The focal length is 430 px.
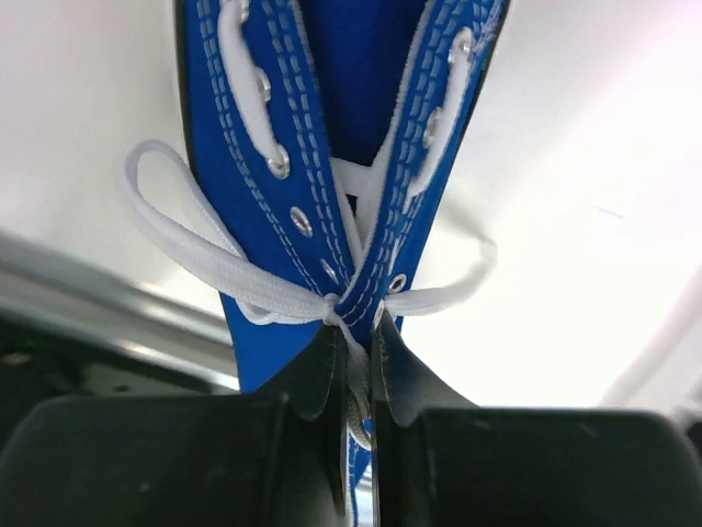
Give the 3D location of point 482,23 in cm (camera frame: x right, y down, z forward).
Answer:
(3.2, -6.1, 10.7)

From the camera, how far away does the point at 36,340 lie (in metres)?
0.212

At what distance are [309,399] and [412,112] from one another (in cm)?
7.0

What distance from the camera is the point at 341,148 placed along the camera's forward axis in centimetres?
13.0

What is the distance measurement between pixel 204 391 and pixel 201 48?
7.63 inches

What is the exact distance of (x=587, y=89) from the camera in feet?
0.560

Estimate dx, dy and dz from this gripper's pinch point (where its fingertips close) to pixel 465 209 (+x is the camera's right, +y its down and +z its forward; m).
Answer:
(0.050, -0.045, 0.051)

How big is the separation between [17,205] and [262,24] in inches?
5.60

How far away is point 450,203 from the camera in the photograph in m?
0.197

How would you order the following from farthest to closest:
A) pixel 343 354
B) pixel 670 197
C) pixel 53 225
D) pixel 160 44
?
pixel 670 197
pixel 53 225
pixel 160 44
pixel 343 354

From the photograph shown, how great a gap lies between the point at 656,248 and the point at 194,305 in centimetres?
24.4

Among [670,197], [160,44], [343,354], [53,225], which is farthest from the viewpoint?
[670,197]

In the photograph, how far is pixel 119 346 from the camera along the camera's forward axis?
0.223 metres

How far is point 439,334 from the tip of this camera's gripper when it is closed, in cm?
11.4

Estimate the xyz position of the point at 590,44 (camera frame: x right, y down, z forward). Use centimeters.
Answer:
(8.9, -8.3, 16.0)

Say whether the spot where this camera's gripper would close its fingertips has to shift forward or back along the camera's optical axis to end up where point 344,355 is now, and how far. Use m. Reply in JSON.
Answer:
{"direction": "back", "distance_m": 0.048}

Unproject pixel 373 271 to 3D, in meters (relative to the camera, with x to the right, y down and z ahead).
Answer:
(0.005, 0.002, 0.115)

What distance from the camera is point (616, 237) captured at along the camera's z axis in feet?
0.719

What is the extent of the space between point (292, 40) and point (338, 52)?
19 millimetres

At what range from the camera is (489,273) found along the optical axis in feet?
0.740

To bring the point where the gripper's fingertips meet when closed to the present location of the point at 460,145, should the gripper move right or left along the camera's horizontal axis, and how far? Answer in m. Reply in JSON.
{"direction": "right", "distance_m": 0.042}

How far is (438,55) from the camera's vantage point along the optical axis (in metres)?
0.101

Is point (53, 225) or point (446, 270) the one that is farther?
point (446, 270)

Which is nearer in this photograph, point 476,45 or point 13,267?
point 476,45

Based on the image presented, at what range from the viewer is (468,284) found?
225 millimetres

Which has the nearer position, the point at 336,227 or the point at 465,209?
the point at 336,227

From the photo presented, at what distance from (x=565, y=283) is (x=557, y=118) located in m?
0.098
